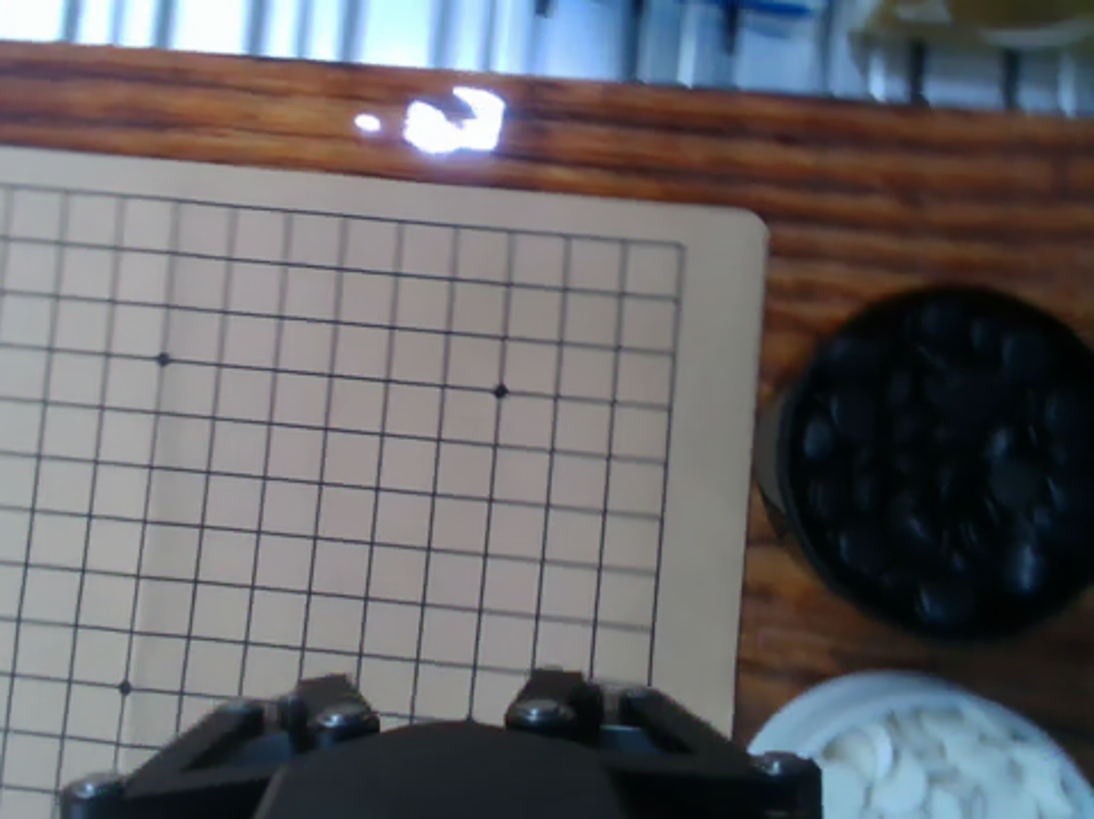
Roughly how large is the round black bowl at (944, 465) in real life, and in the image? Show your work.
Actual size ≈ 13.2 cm
Edge pixels: (830, 338), (1081, 589)
Size in the image = √((1081 - 830)² + (589 - 338)²) = 355 px
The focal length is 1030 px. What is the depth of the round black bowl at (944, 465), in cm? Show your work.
Distance from the camera = focal length · actual size / size in the image = 1030 · 13.2 / 355 = 38.3 cm
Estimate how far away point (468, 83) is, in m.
0.436
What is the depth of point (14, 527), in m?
0.428
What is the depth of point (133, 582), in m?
0.426
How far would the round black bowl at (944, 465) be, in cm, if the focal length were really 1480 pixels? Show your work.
Distance from the camera = focal length · actual size / size in the image = 1480 · 13.2 / 355 = 55.0 cm
